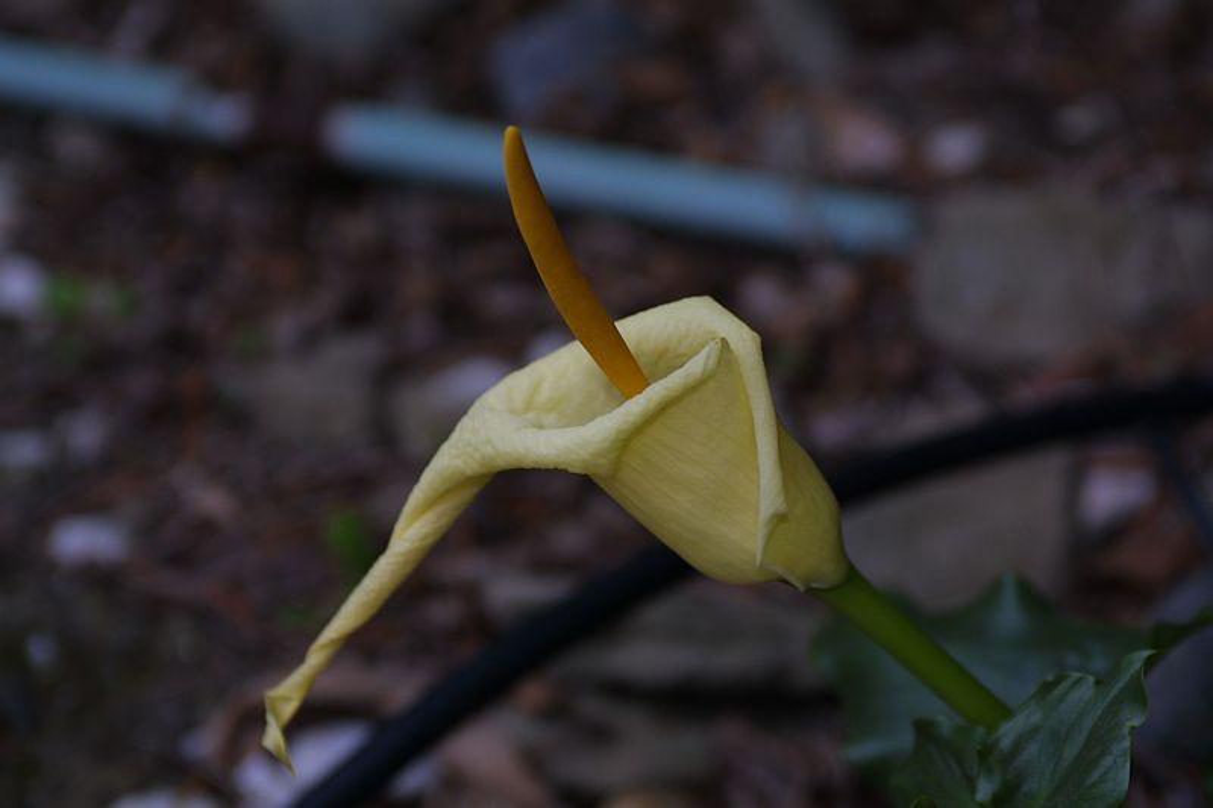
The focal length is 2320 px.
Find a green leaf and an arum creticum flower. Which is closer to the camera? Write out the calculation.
Green leaf: pixel (980, 643), depth ≈ 68.9 cm
Arum creticum flower: pixel (622, 438), depth ≈ 52.5 cm
Compare the depths: 52.5 < 68.9
Closer to the camera: arum creticum flower
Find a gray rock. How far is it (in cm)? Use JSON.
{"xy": [705, 645], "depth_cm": 90.4}
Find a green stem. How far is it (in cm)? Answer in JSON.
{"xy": [915, 649], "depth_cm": 57.3}
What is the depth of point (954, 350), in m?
1.274
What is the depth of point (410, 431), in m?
1.225
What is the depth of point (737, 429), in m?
0.536
